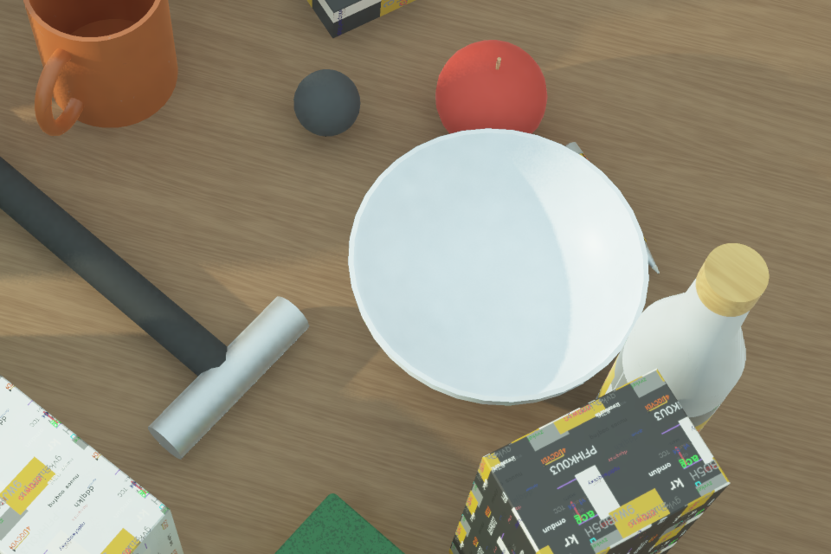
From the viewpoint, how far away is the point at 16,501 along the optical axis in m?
0.738

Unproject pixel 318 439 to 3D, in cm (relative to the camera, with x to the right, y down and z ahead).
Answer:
(-5.7, 9.6, 86.5)

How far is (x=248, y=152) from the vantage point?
943 millimetres

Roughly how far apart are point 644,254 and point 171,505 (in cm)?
31.4

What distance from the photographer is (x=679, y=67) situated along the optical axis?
3.258ft

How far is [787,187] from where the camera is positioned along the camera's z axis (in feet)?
3.147

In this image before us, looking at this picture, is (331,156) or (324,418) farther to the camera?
(331,156)

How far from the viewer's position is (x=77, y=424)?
0.859 meters

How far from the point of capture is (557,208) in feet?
3.013

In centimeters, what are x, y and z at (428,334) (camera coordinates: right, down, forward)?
(0.8, 3.5, 89.2)

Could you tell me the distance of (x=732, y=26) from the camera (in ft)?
3.314

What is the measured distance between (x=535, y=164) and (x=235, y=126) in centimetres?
19.8

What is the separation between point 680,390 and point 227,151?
1.166ft

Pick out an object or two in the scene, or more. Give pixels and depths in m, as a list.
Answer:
- bowl (498, 266): 0.916 m
- ball (326, 102): 0.916 m

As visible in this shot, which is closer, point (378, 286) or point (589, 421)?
point (589, 421)

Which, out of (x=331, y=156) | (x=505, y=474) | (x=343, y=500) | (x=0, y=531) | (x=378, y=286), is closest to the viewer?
(x=505, y=474)

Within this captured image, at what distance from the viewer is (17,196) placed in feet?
2.921

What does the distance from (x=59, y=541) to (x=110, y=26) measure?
384 mm
